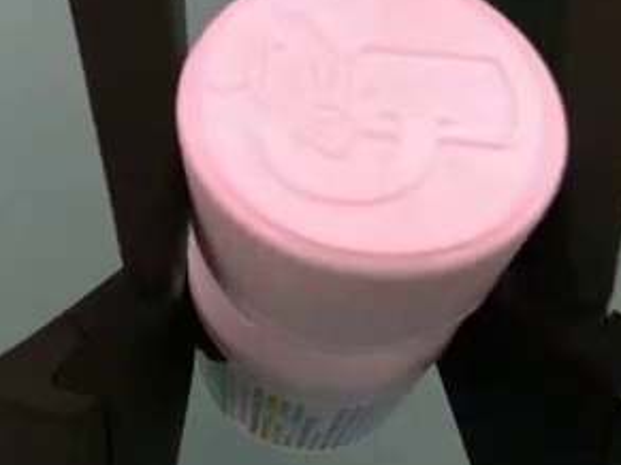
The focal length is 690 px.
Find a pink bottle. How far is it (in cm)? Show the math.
Location: (372, 109)
Opposite edges: (182, 78), (481, 302)
Span in the image = sqrt((481 - 182)^2 + (302 - 78)^2) = 374 px
Physical span ≈ 3.4 cm
Distance from the camera = focal length * physical span / span in the image = 690 * 3.4 / 374 = 6.3 cm
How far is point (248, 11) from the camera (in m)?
0.066
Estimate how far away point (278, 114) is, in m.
0.060
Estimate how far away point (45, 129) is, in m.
0.215
